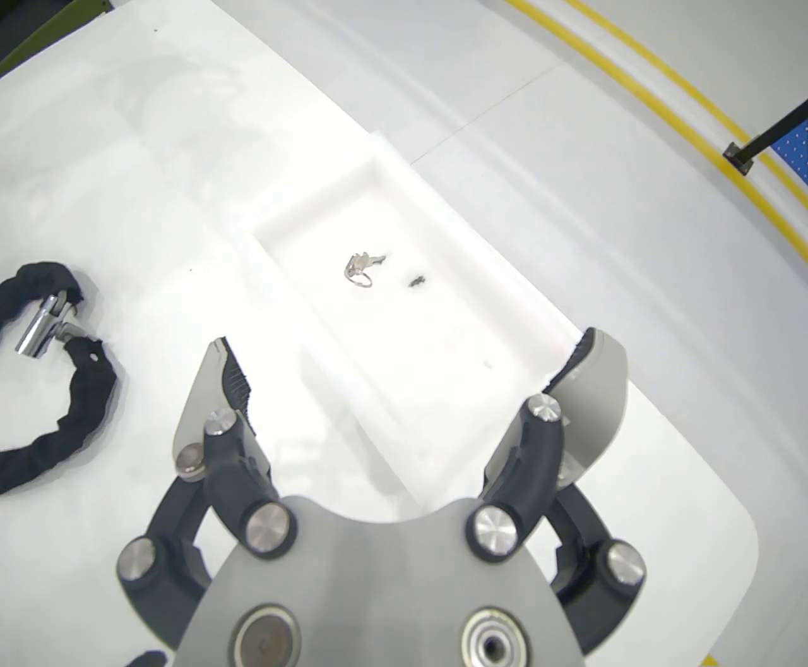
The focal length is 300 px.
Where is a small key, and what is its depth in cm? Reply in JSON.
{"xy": [361, 266], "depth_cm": 26.9}
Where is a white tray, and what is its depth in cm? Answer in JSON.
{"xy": [438, 232], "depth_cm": 24.9}
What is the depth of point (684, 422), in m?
0.903
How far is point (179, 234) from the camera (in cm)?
28.0
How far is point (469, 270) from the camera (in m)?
0.255
